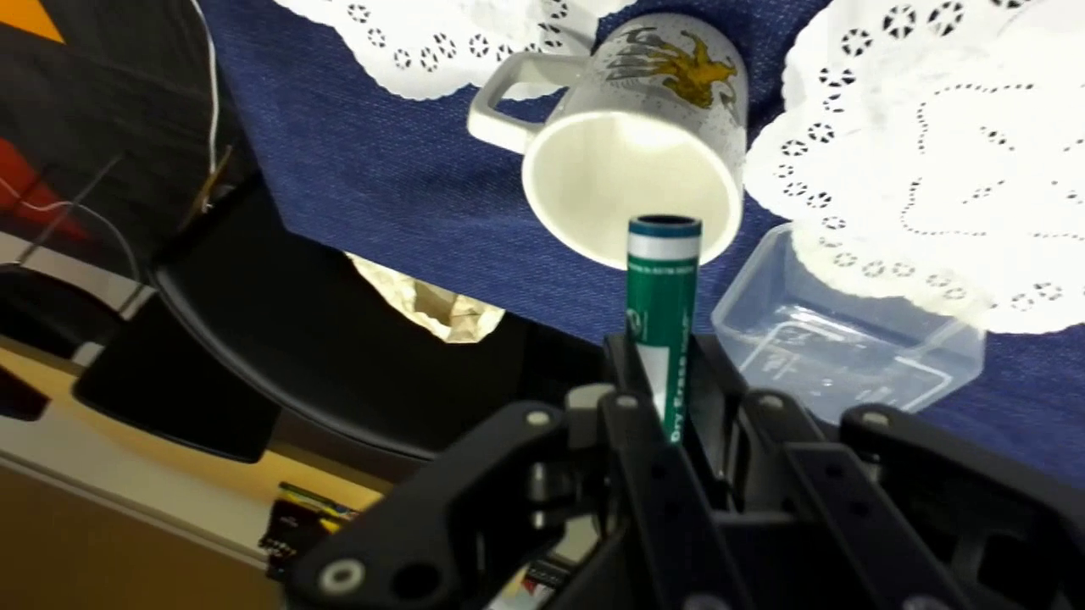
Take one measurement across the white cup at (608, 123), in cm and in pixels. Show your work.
True size ≈ 10.1 cm
Edges: (603, 43), (619, 268)
Apparent size = √((619 - 603)² + (268 - 43)²) = 226 px
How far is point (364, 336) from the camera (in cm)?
80.3
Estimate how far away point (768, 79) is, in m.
0.29
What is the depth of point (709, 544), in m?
0.08
